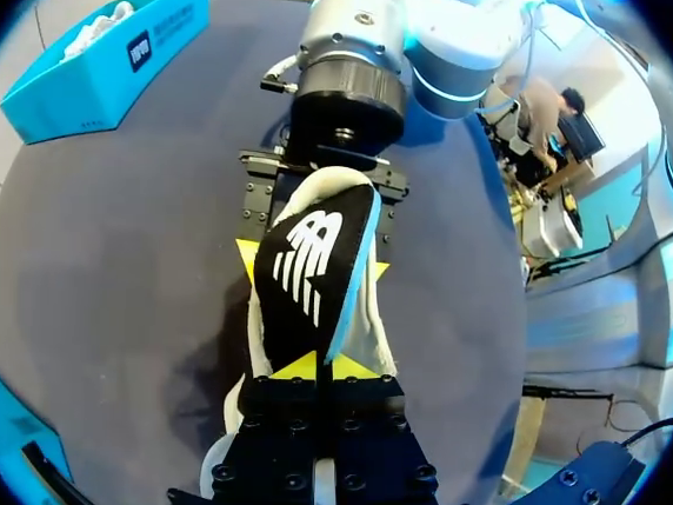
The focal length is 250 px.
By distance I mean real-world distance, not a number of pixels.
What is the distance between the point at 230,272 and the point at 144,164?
173mm

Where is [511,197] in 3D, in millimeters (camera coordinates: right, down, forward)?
(1488, -473, 1699)

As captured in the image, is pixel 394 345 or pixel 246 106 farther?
pixel 246 106

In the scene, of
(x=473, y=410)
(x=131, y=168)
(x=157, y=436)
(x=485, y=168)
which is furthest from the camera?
(x=485, y=168)

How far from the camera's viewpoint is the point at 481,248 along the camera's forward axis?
310 mm

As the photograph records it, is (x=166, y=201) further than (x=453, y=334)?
No

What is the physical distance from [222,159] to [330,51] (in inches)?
6.35

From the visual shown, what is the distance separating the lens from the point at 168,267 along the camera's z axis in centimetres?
19.2

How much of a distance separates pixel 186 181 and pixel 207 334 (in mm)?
157

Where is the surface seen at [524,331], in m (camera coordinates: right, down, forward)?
(0.298, 0.122, 0.296)

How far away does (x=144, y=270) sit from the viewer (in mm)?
183

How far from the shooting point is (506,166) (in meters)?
1.671

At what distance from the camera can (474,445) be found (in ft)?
0.718

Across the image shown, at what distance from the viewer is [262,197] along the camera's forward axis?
174 millimetres

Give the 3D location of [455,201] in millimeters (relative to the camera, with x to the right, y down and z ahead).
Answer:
(170, -72, 321)

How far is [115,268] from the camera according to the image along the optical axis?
0.565ft

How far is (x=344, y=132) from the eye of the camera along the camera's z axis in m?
0.127

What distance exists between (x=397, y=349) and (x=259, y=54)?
488 mm

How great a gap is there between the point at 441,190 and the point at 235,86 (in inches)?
12.95

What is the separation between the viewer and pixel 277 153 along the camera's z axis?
0.579 ft

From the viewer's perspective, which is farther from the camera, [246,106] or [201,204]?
[246,106]

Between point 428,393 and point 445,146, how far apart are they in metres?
0.362

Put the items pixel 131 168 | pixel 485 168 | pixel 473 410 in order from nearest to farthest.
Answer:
pixel 131 168
pixel 473 410
pixel 485 168
